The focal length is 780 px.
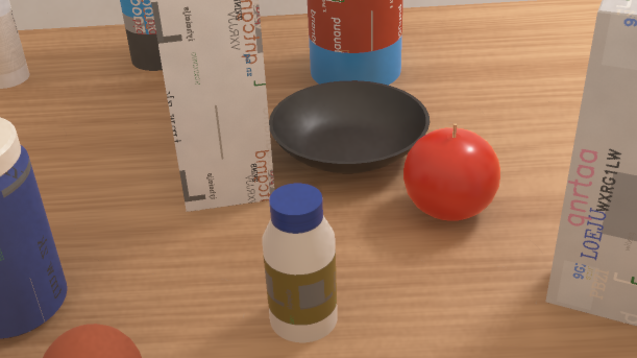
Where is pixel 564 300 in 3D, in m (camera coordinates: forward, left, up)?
(0.489, -0.152, -0.075)

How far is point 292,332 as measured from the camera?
47.1 centimetres

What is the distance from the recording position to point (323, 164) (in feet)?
1.913

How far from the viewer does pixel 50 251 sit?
48.1 cm

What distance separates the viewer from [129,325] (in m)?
0.491

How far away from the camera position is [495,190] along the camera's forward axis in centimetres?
54.4

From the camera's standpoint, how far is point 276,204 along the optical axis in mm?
435

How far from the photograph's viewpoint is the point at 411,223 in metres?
0.565

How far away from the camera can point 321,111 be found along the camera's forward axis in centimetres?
67.5

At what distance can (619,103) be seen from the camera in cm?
40.5

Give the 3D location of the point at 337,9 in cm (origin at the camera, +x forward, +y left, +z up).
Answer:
(68.3, -1.6, 14.8)
